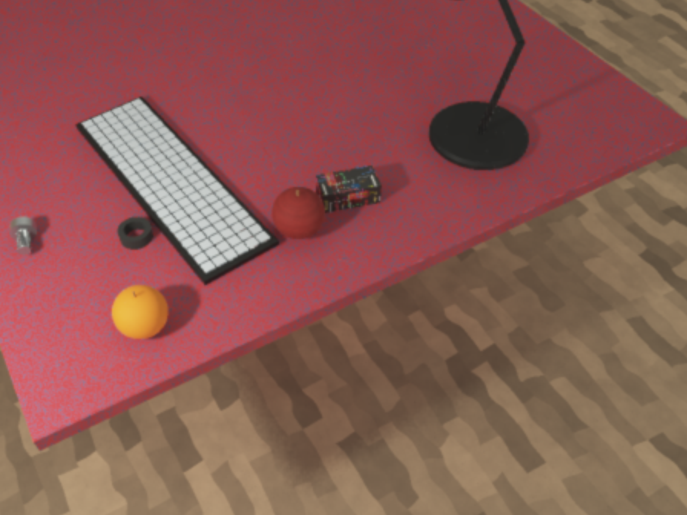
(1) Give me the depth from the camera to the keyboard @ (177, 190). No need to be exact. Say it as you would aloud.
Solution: One hundred thirteen centimetres
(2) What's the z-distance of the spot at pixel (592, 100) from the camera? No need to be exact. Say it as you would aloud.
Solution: One hundred thirty-two centimetres
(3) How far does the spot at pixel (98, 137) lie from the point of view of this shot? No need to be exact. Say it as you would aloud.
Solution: One hundred twenty centimetres
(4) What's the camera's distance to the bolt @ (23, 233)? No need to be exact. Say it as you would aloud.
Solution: One hundred four centimetres
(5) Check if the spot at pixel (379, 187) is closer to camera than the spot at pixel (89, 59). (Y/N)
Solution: Y
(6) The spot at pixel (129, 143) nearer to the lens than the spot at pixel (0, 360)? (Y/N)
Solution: Y
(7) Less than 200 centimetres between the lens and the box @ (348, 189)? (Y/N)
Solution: Y
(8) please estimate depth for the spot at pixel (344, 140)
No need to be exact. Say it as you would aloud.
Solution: One hundred twenty-three centimetres
